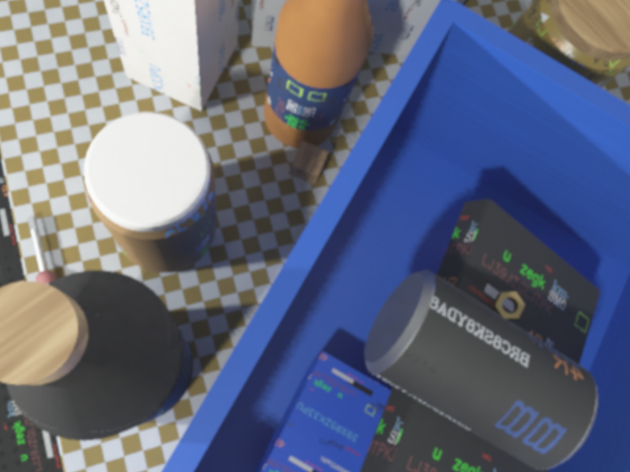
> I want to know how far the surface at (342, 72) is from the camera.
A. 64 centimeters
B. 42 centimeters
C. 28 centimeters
B
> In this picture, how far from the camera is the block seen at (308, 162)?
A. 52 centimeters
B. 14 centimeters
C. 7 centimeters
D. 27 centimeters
A
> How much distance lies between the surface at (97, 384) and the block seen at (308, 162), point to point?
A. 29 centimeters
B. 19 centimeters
A
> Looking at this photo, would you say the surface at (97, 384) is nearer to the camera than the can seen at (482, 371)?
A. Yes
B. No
A
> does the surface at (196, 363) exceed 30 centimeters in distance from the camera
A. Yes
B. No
A
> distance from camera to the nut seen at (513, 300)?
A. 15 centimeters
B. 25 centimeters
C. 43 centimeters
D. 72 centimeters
C
